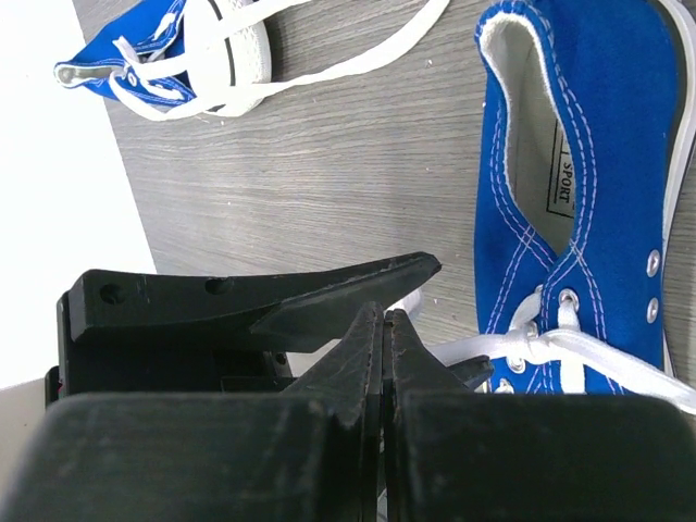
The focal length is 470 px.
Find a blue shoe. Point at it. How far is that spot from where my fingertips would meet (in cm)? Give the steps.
Where the fingertips would meet: at (384, 315), depth ≈ 14.9 cm
Blue shoe: at (594, 62), depth ≈ 12.1 cm
Forward = object depth − fingertip depth = 12.1 − 14.9 = -2.8 cm
Right of the fingertips ≈ 5.5 cm
Down from the fingertips ≈ -6.9 cm
Distance = √(forward² + right² + down²) = √((-2.8)² + 5.5² + (-6.9)²) = 9.3 cm
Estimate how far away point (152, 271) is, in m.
0.675
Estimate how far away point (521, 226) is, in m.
0.171
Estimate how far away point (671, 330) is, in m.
0.190
